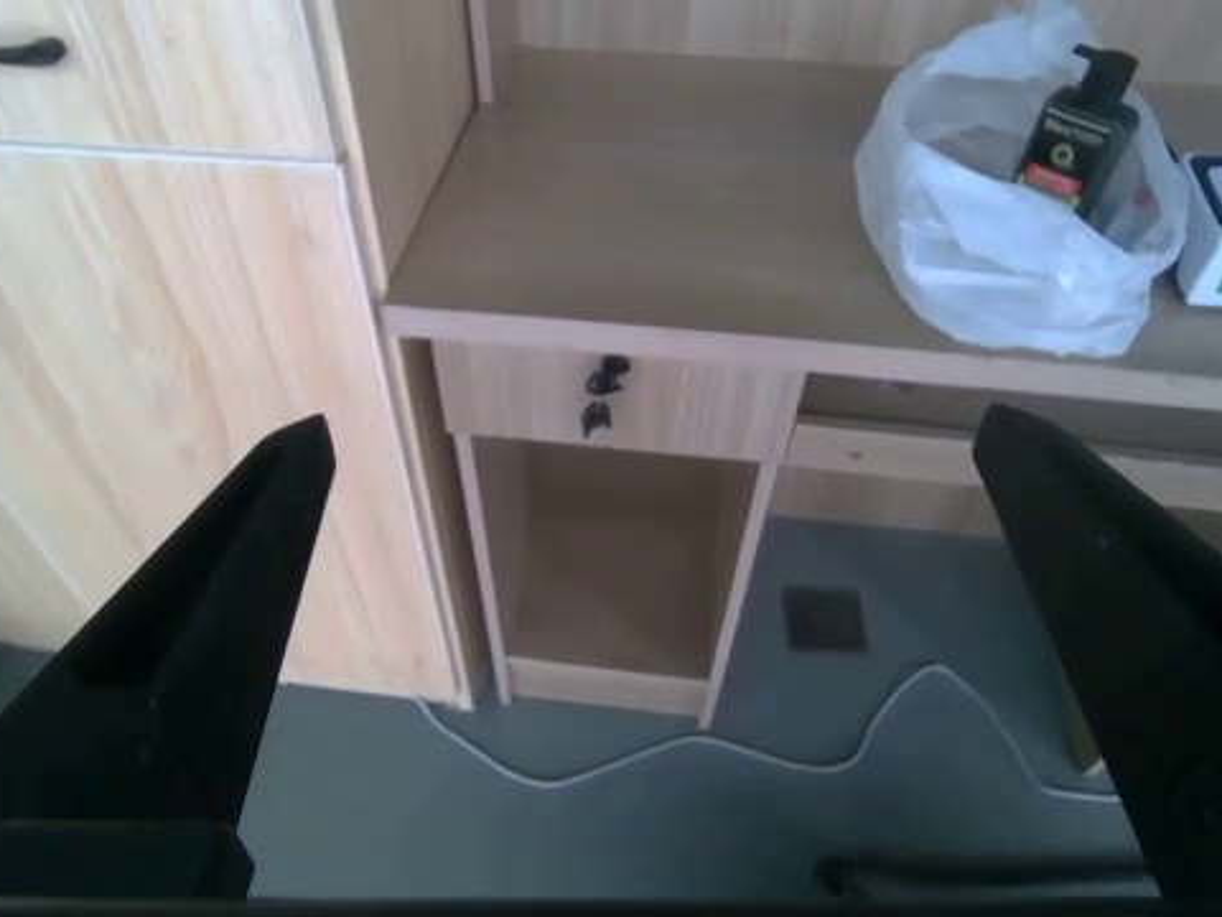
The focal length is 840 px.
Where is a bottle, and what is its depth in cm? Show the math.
Pixel: (1085, 123)
Opposite edges: (1044, 103), (1126, 145)
Span in the image = √((1126 − 1044)² + (145 − 103)²) = 92 px
True span ≈ 6.8 cm
Depth = focal length × true span / span in the image = 840 × 6.8 / 92 = 62.1 cm
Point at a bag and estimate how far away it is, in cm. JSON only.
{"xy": [1011, 276], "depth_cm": 54.9}
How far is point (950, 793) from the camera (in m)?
1.06
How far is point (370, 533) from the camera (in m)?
0.82
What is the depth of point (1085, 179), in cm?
65.1
